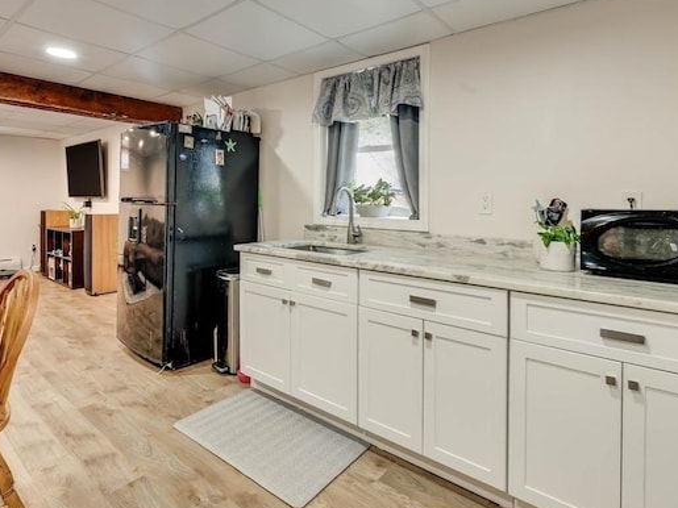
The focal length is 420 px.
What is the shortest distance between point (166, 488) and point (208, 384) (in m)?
1.03

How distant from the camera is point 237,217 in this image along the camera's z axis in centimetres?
333

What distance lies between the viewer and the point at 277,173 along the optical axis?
3.42m

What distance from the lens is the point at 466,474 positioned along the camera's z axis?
1719 millimetres

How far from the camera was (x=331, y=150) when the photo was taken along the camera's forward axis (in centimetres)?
308

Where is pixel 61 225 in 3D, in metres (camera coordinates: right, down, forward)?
(-4.25, -0.44, 6.55)

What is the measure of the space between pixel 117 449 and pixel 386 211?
2.00 metres

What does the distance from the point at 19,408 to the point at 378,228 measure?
2370 mm

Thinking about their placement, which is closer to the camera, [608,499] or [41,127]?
[608,499]

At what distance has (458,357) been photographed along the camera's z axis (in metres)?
1.71

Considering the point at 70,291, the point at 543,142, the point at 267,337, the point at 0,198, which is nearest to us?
the point at 543,142

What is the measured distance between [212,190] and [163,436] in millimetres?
1704

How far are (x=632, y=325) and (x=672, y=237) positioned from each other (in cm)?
43

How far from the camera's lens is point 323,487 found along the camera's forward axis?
5.93ft

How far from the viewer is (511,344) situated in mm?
1571

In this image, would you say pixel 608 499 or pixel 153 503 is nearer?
pixel 608 499

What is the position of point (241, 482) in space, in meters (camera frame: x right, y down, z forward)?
(-0.42, 0.99, 1.85)

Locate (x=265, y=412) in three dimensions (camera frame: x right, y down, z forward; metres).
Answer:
(-0.42, 0.91, 2.44)

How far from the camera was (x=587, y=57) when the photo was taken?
1985mm

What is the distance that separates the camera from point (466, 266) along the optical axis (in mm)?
1928

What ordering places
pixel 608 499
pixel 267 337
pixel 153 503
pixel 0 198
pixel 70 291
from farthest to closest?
pixel 0 198, pixel 70 291, pixel 267 337, pixel 153 503, pixel 608 499

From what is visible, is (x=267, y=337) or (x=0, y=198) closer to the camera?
(x=267, y=337)

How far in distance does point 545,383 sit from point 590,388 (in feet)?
0.47
